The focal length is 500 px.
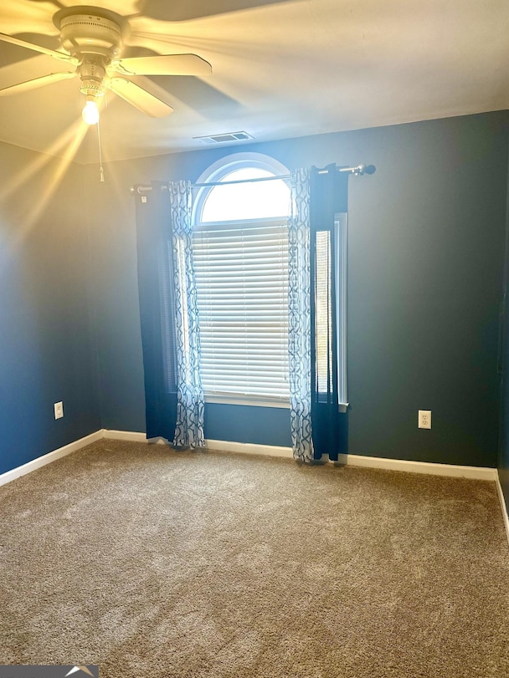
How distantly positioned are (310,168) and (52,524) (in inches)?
108

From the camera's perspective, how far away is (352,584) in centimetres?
221

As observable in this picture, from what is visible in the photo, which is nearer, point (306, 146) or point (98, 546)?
point (98, 546)

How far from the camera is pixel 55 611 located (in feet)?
6.84

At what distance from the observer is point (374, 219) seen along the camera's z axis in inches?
133

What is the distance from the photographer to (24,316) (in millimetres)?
3599

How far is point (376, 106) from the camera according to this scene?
2.91 metres

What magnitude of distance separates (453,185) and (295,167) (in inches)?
42.1

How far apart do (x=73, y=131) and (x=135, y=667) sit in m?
3.08

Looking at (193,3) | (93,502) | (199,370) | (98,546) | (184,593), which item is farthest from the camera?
(199,370)

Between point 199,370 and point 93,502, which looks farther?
point 199,370

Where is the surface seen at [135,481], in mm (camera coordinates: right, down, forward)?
(-815, 973, 3417)

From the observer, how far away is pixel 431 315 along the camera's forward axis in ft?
10.8

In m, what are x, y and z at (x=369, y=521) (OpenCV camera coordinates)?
(0.64, 1.02, 2.77)

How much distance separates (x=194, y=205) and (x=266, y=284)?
840 mm

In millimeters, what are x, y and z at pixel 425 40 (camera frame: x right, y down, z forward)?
(708, -1236, 2074)

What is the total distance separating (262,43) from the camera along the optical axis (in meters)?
2.07

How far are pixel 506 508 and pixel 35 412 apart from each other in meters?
3.17

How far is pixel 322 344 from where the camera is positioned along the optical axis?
11.4 ft

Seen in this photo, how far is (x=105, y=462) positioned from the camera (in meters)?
3.77

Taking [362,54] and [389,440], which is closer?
[362,54]

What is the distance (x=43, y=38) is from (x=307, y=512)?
2.65 m

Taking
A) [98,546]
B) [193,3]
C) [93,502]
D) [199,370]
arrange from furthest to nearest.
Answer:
[199,370]
[93,502]
[98,546]
[193,3]
